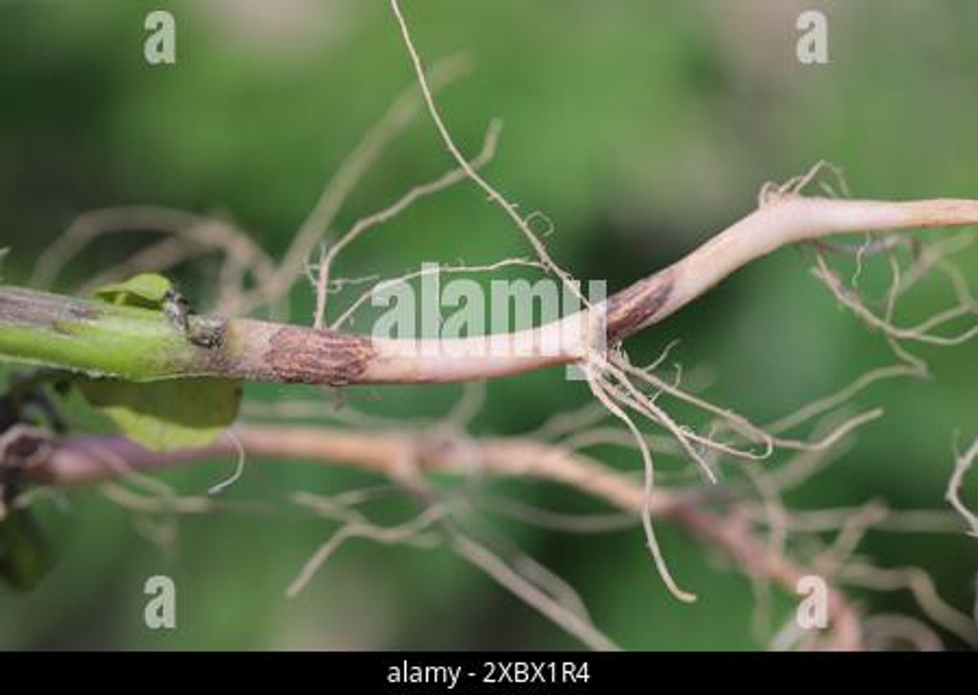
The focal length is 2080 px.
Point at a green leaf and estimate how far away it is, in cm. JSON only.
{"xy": [166, 409], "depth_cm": 25.3}
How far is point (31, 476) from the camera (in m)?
0.286
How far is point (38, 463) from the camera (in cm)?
28.5
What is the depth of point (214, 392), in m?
0.251
